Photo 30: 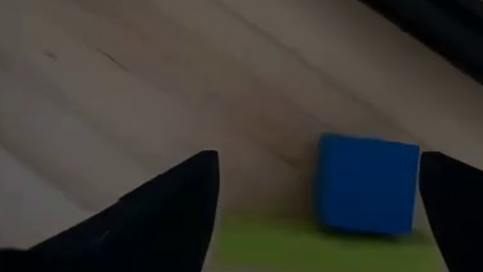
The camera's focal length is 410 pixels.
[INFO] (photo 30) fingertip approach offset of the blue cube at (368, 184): 16mm
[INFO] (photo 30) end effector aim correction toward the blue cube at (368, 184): right by 16mm, down by 15mm
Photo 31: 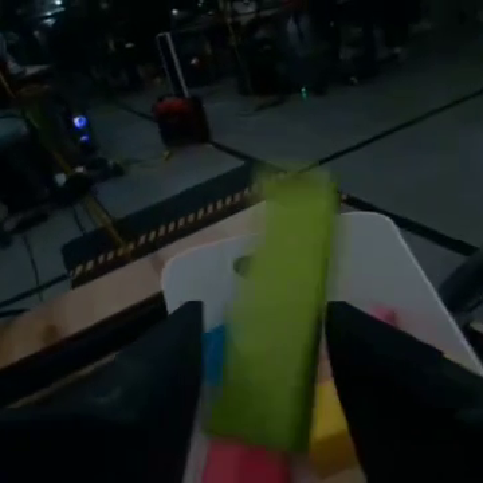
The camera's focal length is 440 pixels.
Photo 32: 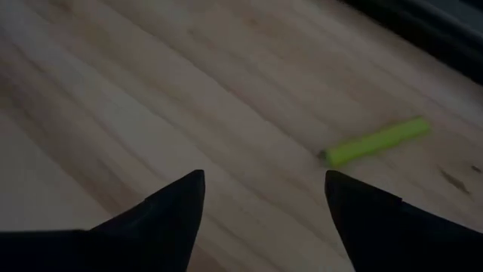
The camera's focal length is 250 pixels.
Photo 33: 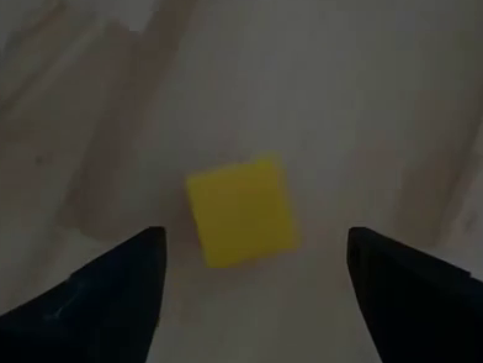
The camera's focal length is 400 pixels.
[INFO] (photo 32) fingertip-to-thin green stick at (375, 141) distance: 124mm
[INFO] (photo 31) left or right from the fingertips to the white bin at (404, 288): right
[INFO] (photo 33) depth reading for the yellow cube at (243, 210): 126mm
